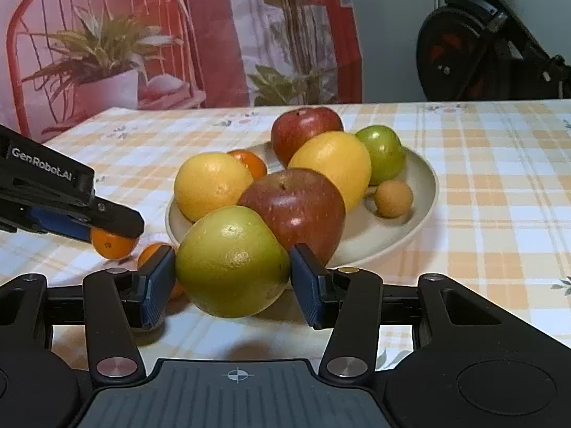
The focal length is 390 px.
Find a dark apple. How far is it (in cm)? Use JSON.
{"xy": [302, 207], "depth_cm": 19.2}
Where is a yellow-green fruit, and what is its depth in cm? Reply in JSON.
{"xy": [231, 266], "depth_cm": 12.1}
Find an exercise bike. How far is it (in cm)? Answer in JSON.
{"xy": [476, 51], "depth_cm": 106.4}
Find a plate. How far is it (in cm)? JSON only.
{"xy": [369, 238], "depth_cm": 23.9}
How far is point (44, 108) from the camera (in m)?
0.729
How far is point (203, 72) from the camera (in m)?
0.881
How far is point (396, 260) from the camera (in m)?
0.217
